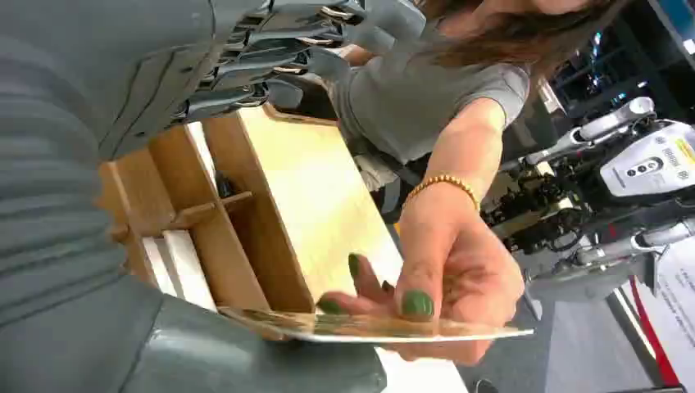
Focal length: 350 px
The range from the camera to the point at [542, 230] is 1.93 metres.
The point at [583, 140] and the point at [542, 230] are 0.51 metres apart.
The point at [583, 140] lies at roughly 1.80 metres from the camera.
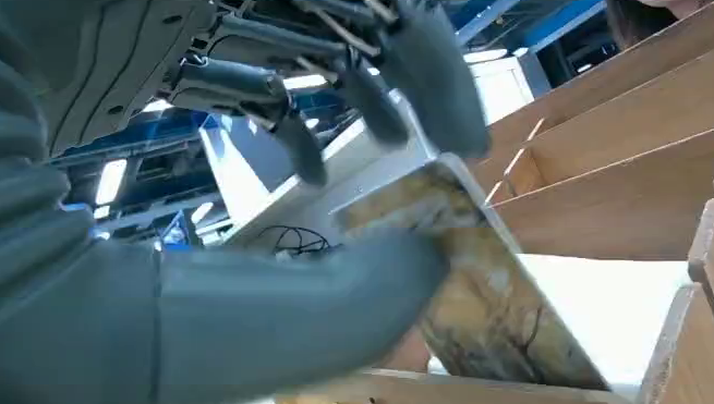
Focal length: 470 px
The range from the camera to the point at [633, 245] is 0.14 metres.
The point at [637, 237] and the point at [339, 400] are 0.12 metres apart.
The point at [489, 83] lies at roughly 0.57 metres from the camera.
